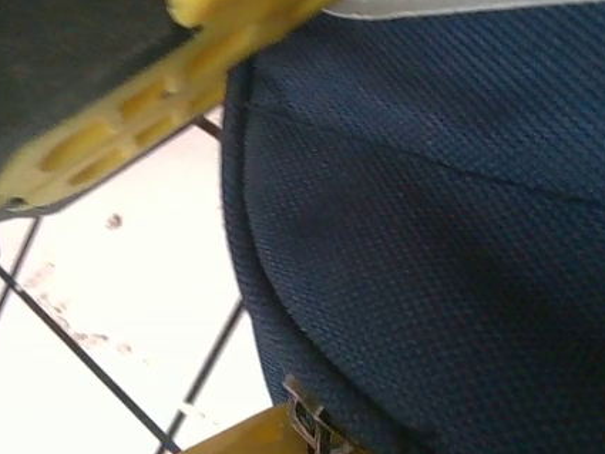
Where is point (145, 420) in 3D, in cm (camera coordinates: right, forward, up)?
(-5.5, 19.7, -6.8)

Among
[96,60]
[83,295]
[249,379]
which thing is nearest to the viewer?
[96,60]

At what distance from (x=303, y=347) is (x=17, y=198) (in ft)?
0.150

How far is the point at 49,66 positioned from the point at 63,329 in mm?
180

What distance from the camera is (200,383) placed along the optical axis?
18.7 cm

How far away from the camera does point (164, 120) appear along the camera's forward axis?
0.091 meters

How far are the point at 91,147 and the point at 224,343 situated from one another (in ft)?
0.384

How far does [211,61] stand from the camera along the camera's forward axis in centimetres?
7.9

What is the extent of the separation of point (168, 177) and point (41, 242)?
2.70 inches

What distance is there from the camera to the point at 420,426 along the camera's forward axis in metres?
0.067

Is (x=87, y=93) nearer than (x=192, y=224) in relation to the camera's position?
Yes

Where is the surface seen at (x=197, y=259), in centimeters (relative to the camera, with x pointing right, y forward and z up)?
(-3.6, 19.0, -1.1)

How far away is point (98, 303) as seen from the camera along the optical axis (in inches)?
8.26

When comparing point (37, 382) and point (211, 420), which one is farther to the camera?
point (37, 382)

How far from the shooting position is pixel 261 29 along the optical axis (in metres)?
0.079

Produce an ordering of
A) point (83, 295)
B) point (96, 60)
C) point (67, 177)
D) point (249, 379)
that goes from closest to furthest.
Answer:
point (96, 60), point (67, 177), point (249, 379), point (83, 295)

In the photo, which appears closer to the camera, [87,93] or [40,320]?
[87,93]

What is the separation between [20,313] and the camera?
22.9 cm

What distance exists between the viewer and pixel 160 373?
0.195 m

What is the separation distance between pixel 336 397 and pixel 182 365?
12.8 cm

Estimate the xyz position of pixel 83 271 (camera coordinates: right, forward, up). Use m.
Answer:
(-0.084, 0.214, -0.017)

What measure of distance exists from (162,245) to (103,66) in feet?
0.460

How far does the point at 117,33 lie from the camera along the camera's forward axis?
6.2cm
